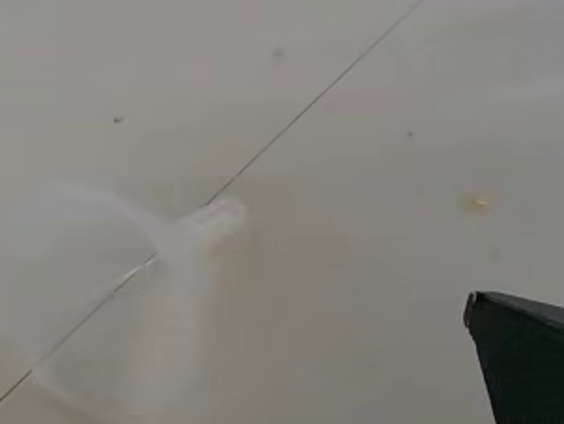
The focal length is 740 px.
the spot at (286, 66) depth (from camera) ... 0.307 m
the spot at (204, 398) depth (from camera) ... 0.180 m
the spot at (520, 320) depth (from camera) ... 0.093 m
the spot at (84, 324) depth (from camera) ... 0.200 m
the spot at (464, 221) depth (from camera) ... 0.231 m
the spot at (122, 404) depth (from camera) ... 0.179 m
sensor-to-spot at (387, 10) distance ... 0.345 m
